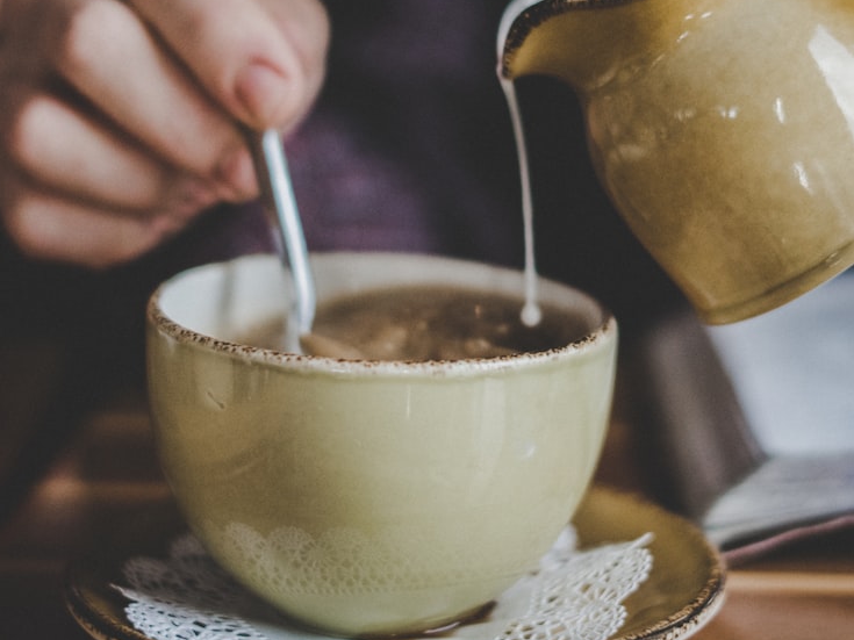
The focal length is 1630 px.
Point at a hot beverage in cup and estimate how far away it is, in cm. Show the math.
Location: (378, 431)
Endpoints: (155, 428), (601, 438)
Size in the image = √((601 - 155)² + (438 - 428)²) = 446 px
True size ≈ 9.6 cm
Distance = focal length × true size / size in the image = 1630 × 9.6 / 446 = 35.1 cm
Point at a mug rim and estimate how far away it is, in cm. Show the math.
Location: (377, 366)
Endpoints: (146, 317), (614, 335)
Size in the image = √((614 - 146)² + (335 - 317)²) = 468 px
True size ≈ 9.8 cm
Distance = focal length × true size / size in the image = 1630 × 9.8 / 468 = 34.1 cm
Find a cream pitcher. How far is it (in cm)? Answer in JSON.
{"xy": [745, 101], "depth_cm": 34.8}
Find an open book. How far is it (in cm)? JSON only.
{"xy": [801, 410], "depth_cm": 45.4}
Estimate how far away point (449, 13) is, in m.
0.638
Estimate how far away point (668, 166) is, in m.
0.355
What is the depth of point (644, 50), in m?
0.352
